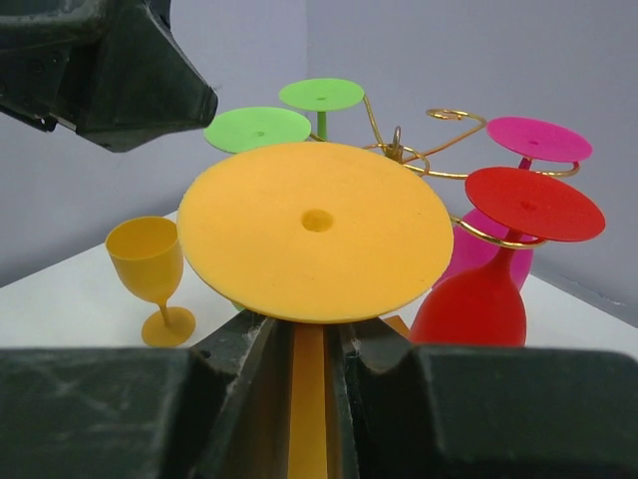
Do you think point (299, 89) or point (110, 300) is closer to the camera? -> Point (299, 89).
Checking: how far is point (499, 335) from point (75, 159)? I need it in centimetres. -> 66.4 cm.
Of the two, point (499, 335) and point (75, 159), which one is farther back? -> Point (75, 159).
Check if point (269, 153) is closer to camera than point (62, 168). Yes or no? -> Yes.
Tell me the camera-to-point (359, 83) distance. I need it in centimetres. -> 80.2 cm.
